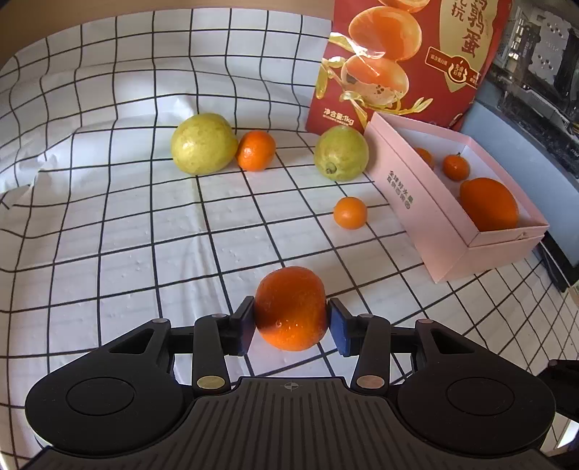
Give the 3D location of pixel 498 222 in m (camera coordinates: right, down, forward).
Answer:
(0.229, -0.018, 0.232)

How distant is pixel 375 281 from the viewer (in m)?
0.208

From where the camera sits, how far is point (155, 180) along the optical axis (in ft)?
0.792

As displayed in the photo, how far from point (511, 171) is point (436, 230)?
0.257 m

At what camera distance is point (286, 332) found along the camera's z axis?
4.87 inches

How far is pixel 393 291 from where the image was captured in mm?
204

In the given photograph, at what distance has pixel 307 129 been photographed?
35.0cm

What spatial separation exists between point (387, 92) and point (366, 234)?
0.186 m

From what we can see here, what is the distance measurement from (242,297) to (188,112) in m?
0.199

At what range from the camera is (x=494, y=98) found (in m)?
0.344

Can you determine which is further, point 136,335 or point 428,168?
point 428,168

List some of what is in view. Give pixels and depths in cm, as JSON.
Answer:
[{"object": "small kumquat-like orange", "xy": [350, 212], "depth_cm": 22.5}, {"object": "checked tablecloth", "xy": [127, 231], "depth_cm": 19.6}, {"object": "tangerine", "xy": [256, 150], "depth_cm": 24.6}]

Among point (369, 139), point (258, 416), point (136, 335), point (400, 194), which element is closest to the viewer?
point (258, 416)

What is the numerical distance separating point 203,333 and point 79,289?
144 millimetres

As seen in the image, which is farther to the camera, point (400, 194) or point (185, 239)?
point (400, 194)

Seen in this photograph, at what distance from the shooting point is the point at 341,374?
0.155 meters

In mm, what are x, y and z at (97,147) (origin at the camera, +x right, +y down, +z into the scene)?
(-194, -92, 212)

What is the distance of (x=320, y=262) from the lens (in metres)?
0.211
